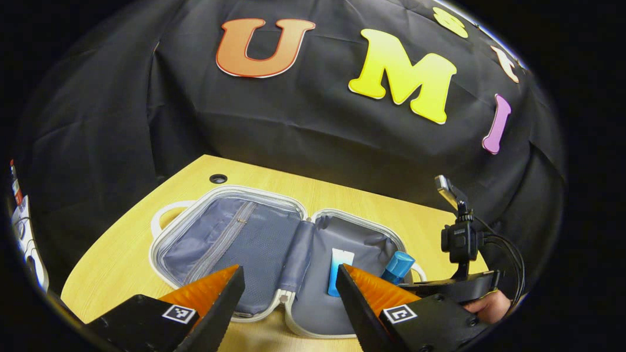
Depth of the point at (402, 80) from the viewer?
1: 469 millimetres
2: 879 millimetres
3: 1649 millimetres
1: 469 millimetres
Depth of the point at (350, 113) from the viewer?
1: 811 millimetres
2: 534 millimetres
2: 534 millimetres
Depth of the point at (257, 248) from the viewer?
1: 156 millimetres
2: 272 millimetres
2: 272 millimetres
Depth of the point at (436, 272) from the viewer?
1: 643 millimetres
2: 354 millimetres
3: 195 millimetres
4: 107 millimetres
2: 354 millimetres
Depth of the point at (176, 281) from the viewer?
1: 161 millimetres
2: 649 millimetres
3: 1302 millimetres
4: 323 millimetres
1: 161 millimetres
